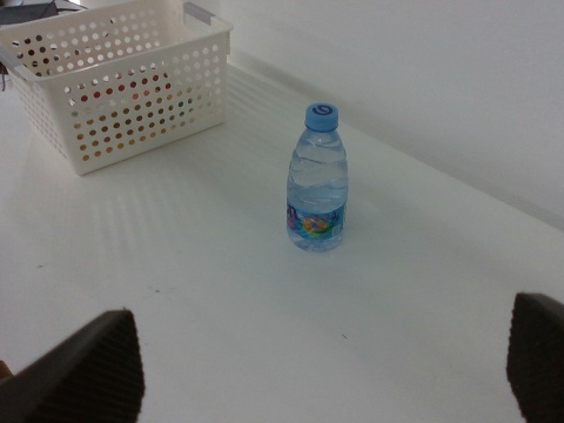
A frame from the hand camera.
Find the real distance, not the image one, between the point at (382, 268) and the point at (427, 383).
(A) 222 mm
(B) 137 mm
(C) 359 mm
(B) 137 mm
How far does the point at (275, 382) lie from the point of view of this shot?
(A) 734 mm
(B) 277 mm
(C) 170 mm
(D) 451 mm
(D) 451 mm
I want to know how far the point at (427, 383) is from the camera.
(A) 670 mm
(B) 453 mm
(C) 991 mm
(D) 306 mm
(B) 453 mm
